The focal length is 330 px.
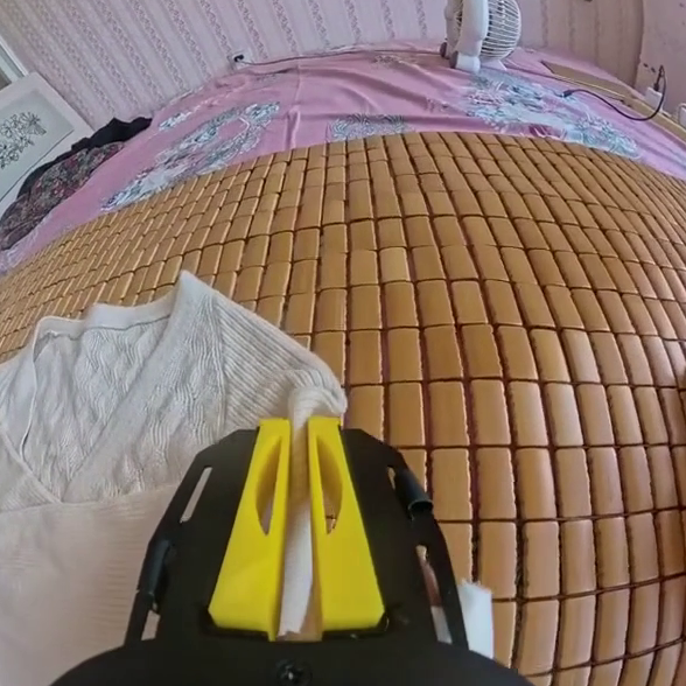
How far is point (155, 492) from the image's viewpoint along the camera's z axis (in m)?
0.182

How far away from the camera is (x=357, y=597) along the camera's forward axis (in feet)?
0.171

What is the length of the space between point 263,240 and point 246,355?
14.0 centimetres

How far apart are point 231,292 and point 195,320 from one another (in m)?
0.044

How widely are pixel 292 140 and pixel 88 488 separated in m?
0.523

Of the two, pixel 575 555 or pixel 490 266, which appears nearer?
pixel 575 555

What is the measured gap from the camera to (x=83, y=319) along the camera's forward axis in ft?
1.045

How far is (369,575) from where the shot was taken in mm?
57

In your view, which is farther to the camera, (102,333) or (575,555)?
(102,333)

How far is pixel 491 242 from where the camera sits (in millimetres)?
270

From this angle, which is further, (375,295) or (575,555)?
(375,295)

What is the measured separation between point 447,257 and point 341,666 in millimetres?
272

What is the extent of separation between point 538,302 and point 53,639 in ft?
1.490

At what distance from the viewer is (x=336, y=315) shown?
24.5 cm

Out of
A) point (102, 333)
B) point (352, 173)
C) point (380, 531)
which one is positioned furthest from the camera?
point (352, 173)

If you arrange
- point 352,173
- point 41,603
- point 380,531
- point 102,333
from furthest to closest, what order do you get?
point 352,173, point 102,333, point 41,603, point 380,531

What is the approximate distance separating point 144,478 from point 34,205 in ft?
3.533

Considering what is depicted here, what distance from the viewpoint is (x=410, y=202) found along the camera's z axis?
0.314 metres

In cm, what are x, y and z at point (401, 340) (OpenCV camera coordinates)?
(4.0, -0.3, 22.4)

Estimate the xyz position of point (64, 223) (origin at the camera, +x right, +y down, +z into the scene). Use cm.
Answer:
(-61.4, -31.7, 57.1)

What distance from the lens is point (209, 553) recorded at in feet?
0.189

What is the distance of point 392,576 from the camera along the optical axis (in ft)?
0.188

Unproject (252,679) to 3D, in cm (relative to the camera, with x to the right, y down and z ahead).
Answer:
(-1.2, 5.1, 3.1)
